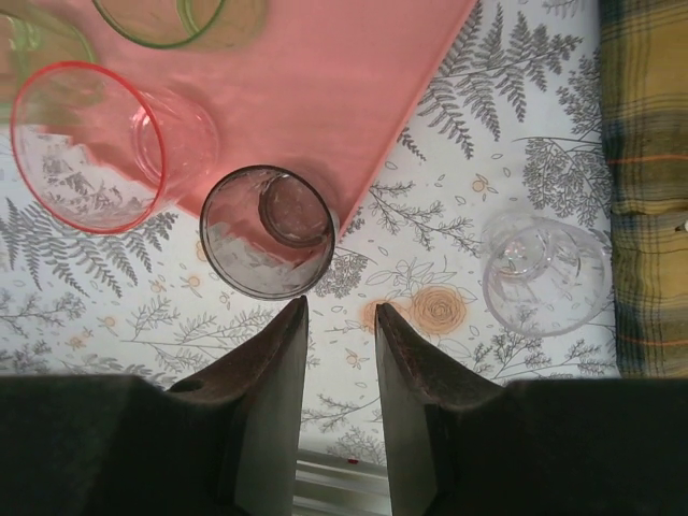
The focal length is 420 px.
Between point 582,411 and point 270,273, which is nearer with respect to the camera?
point 582,411

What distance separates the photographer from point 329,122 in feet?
0.901

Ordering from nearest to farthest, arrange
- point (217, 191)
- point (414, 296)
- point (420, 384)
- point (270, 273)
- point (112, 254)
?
point (420, 384) < point (217, 191) < point (270, 273) < point (414, 296) < point (112, 254)

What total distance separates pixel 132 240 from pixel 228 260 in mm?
127

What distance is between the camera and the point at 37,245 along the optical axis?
33.7 centimetres

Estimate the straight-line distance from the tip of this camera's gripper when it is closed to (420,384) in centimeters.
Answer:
7.4

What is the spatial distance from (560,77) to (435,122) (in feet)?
0.252

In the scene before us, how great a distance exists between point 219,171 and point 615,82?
24.9cm

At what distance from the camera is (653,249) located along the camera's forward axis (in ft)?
0.801

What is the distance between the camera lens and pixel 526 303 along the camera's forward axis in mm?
293

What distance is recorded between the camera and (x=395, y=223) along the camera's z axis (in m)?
0.292

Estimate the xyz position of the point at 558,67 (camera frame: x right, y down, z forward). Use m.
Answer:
(0.127, -0.113, 0.251)

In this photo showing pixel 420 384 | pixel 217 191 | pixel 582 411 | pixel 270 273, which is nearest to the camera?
pixel 582 411

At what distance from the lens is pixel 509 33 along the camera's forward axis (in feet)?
0.817

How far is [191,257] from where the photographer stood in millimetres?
321

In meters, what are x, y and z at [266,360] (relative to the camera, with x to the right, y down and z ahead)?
(-0.017, 0.023, 0.091)

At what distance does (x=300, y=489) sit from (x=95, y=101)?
1.149 ft

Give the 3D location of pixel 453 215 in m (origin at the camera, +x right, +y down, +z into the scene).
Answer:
(0.072, -0.027, 0.285)

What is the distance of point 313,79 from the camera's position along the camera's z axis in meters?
0.268

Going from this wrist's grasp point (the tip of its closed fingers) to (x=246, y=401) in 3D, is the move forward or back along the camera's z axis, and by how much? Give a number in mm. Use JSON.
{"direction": "back", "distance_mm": 86}

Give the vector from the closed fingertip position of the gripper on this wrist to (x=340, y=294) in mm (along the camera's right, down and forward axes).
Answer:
(-3, 9, 164)

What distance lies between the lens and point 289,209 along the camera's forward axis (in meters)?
0.294

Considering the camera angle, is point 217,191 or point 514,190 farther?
point 514,190

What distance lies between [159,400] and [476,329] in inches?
11.55

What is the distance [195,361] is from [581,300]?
299 mm

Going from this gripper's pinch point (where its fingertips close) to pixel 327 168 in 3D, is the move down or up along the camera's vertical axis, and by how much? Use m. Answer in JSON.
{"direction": "up", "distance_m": 0.078}

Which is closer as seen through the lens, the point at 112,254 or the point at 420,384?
the point at 420,384
